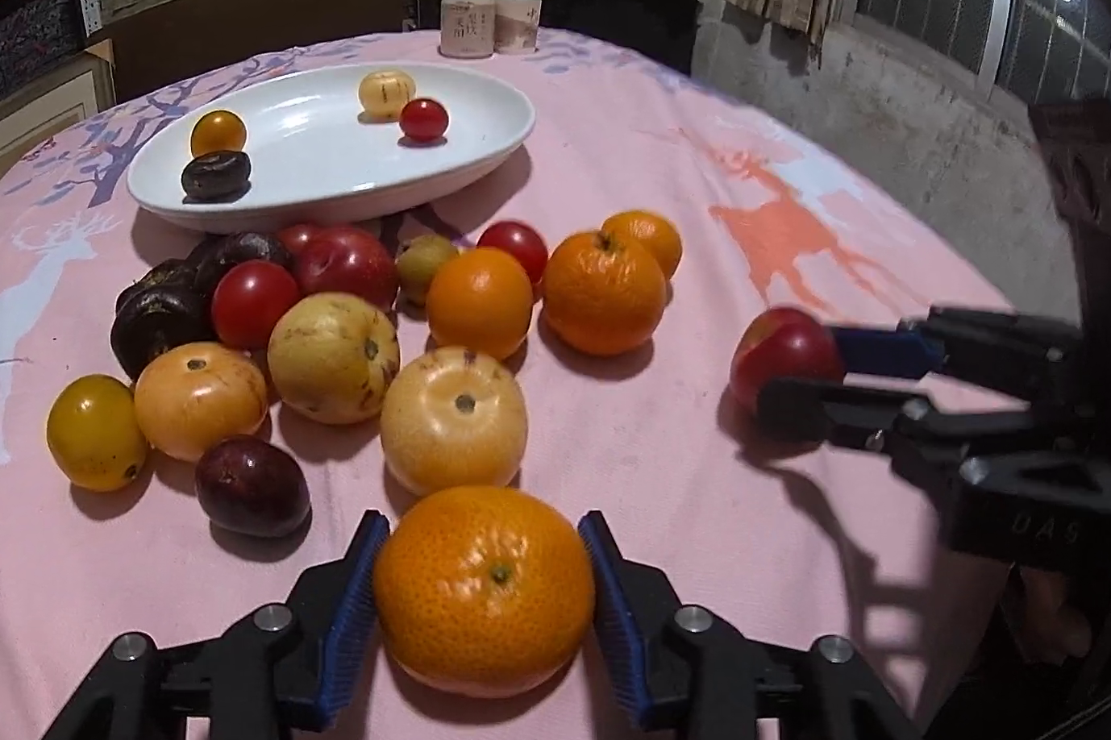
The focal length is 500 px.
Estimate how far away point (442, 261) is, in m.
0.179
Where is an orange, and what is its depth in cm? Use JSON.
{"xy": [481, 579], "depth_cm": 8.6}
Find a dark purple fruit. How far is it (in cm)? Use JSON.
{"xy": [253, 488], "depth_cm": 11.4}
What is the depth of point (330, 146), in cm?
28.4
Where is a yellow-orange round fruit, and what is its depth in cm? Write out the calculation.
Pixel: (455, 422)
Edges: (380, 428), (525, 410)
Apparent size = √((525 - 380)² + (428 - 410)²) = 146 px
True size ≈ 3.8 cm
Depth = focal length · true size / apparent size = 500 · 3.8 / 146 = 13.0 cm
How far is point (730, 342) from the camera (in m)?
0.182
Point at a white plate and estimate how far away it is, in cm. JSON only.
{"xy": [320, 164], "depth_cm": 26.6}
